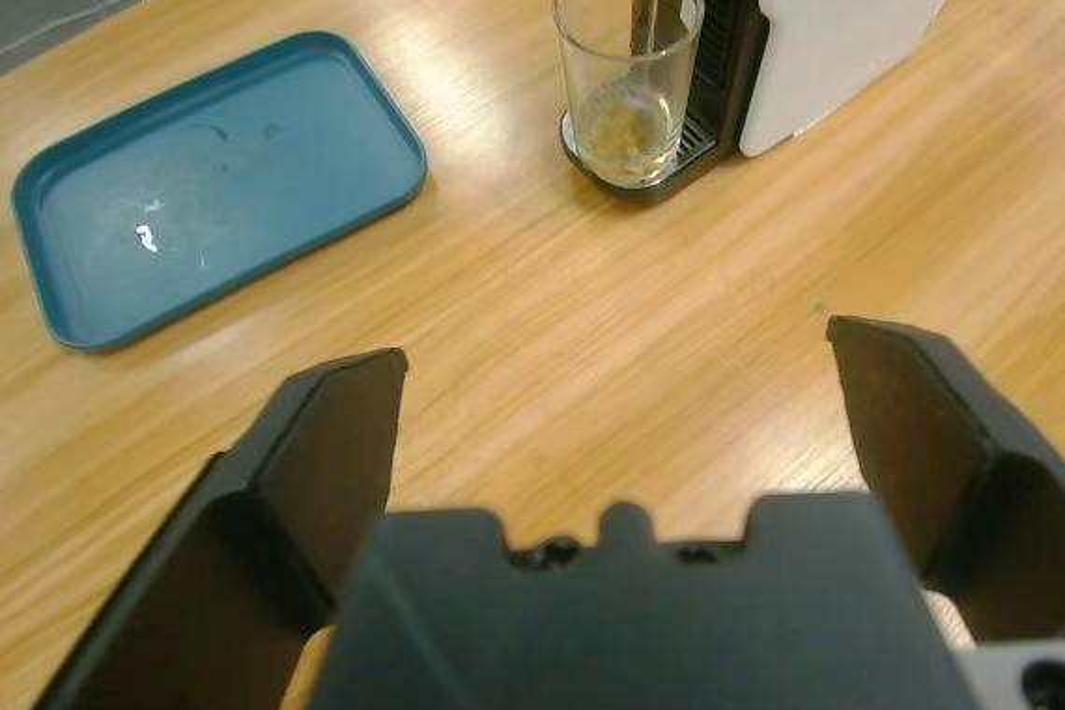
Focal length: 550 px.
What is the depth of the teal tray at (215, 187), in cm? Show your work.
Physical span ≈ 24.3 cm
Edge pixels: (31, 274), (388, 95)
Span in the image = √((388 − 31)² + (274 − 95)²) = 399 px
Depth = focal length × physical span ÷ span in the image = 550 × 24.3 ÷ 399 = 33.5 cm
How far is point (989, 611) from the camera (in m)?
0.076
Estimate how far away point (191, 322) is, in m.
0.322
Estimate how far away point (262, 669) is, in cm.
7.7
